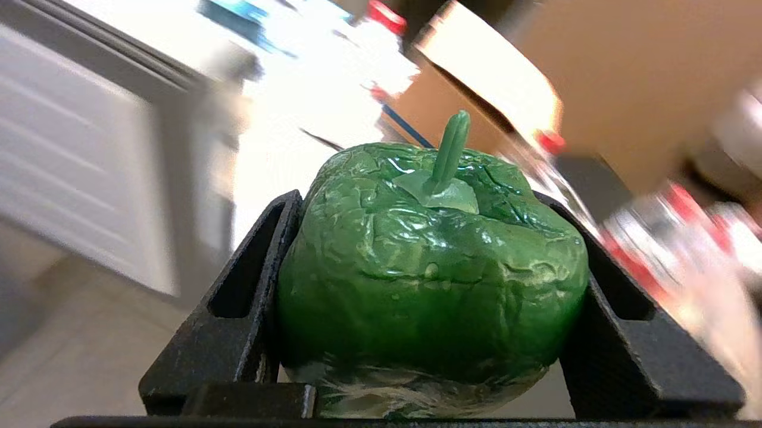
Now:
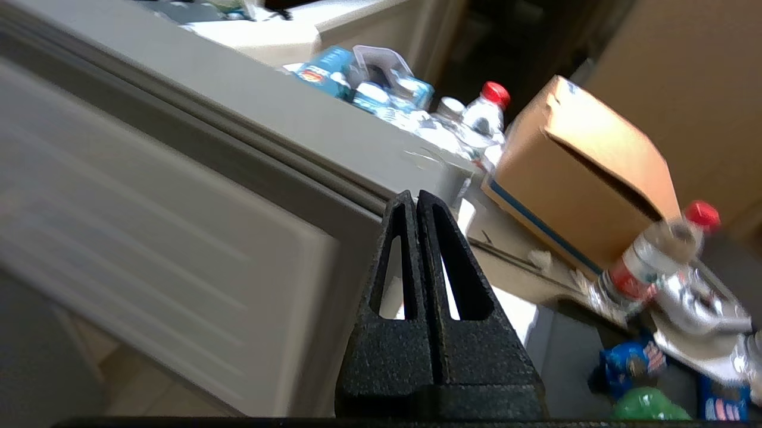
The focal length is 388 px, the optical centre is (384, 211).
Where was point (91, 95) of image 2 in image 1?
out of view
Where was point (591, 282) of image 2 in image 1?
hidden
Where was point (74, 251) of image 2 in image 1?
out of view
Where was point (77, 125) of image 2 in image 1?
out of view
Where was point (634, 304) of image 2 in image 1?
hidden
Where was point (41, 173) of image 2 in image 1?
out of view
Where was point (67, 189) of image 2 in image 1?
out of view
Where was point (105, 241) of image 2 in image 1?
out of view
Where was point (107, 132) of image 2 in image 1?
out of view
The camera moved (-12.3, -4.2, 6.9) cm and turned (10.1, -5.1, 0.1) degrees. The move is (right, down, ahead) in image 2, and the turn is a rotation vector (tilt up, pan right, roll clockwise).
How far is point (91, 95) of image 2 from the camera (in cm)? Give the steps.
Match in image 1: out of view, so can't triangulate
Depth by eye ≈ 20.3 cm
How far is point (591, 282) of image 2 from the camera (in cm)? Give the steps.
Match in image 1: hidden, so can't triangulate
Depth by eye ≈ 68.4 cm
